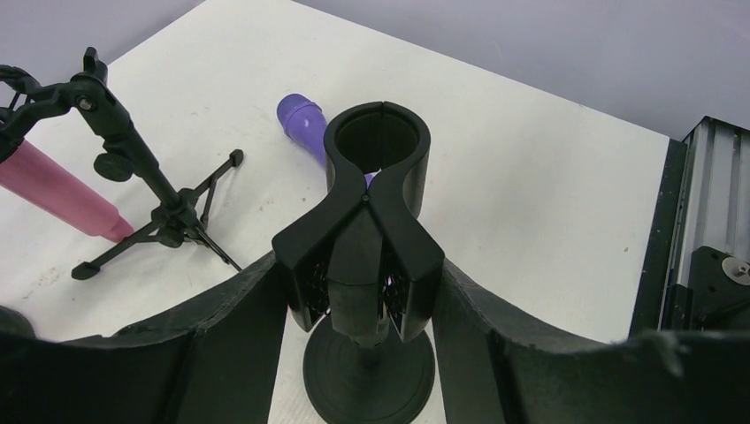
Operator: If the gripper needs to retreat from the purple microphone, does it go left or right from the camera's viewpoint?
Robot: Right
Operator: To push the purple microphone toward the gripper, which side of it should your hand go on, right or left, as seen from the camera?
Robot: Left
